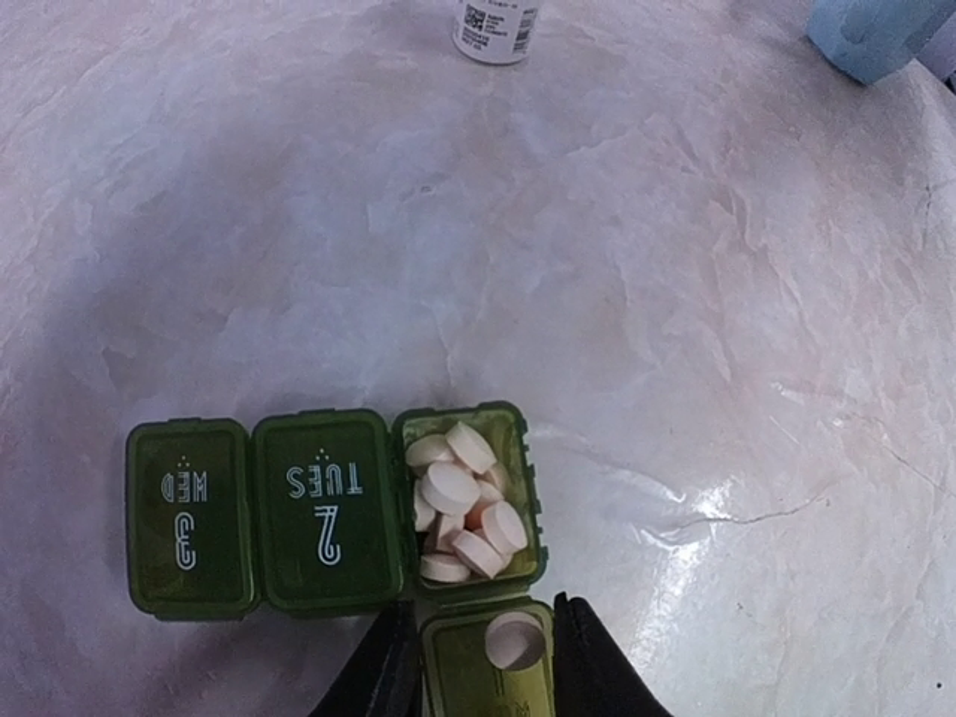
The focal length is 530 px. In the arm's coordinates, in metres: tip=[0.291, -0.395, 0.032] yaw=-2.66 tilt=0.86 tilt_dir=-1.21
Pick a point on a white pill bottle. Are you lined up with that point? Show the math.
White pill bottle: at (493, 29)
Where the gripper would land if it went straight down: (486, 619)
Offset right in the image: about 0.007 m
Offset up in the image: about 0.188 m
Image right, in the arm's axes = (cos(yaw), sin(yaw)) = (cos(-2.66), sin(-2.66)) = (-0.886, -0.463)
Image up, in the arm's axes = (-sin(yaw), cos(yaw)) = (0.463, -0.886)
Move = offset right * image right + offset up * image up = 0.007 * (-0.886, -0.463) + 0.188 * (0.463, -0.886) = (0.081, -0.170) m
Goal = tip + move = (0.291, -0.395) + (0.081, -0.170) = (0.372, -0.565) m
Distance to move = sqrt(0.081^2 + (-0.170)^2) = 0.188 m
Lined up (within 0.02 m)? 0.188 >= 0.02, so no
